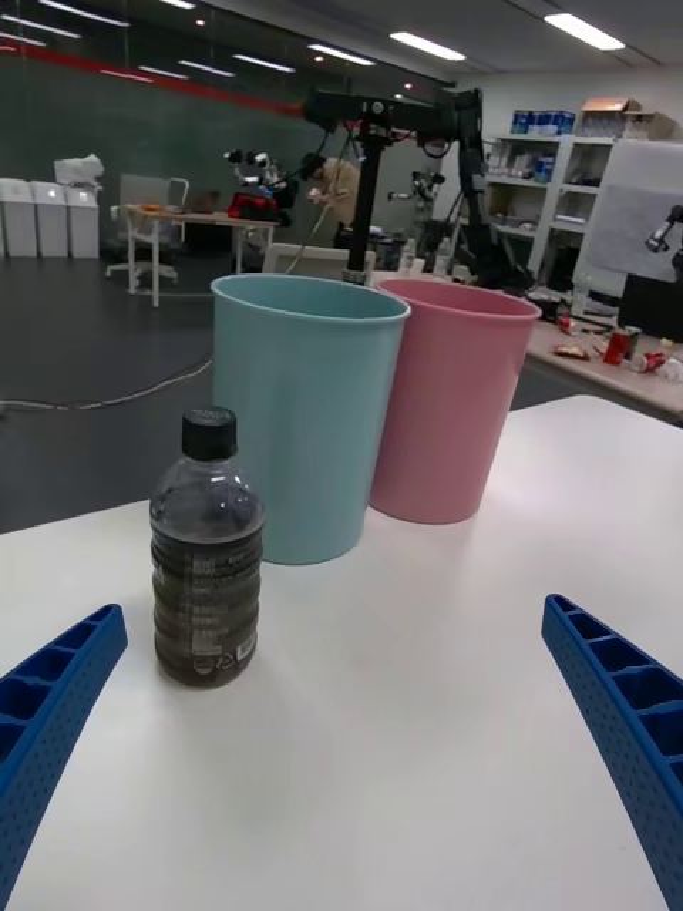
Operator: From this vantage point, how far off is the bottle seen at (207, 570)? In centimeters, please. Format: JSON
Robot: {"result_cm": 32.0}
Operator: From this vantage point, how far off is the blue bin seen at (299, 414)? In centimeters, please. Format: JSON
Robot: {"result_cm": 42.5}
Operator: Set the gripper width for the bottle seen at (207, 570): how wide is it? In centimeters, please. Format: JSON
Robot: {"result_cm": 6.5}
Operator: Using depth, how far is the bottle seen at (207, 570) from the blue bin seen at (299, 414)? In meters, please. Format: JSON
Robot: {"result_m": 0.150}
